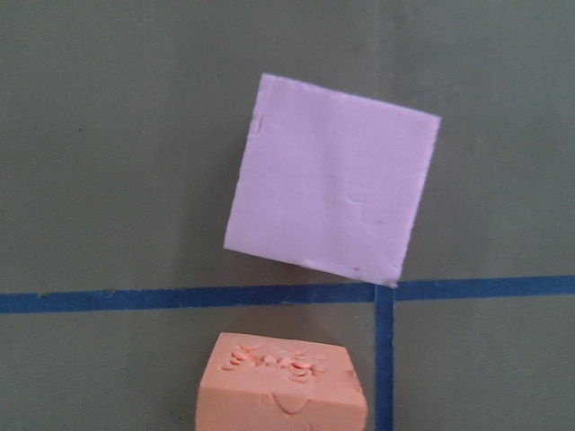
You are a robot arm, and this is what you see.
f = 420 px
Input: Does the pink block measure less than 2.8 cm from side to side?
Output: no
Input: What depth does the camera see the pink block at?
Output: 14.2 cm
